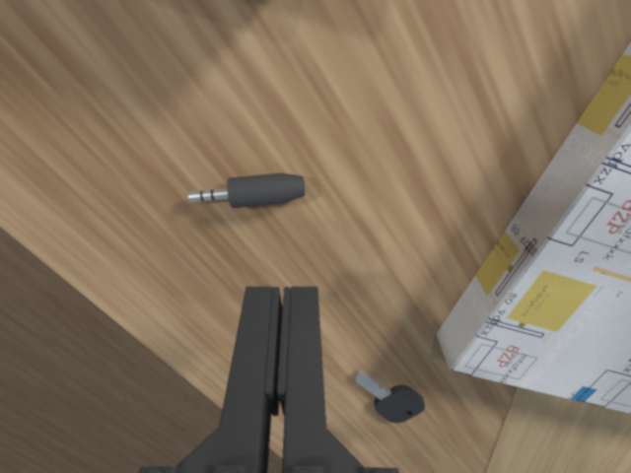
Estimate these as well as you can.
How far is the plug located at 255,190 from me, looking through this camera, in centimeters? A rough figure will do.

about 13 centimeters

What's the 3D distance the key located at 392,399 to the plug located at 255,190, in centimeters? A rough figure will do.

about 12 centimeters

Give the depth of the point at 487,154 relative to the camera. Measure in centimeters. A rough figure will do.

about 13 centimeters

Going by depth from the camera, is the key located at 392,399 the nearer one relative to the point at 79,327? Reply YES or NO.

YES

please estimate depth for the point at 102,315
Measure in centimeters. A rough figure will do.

about 136 centimeters

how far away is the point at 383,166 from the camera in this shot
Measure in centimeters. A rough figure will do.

about 13 centimeters

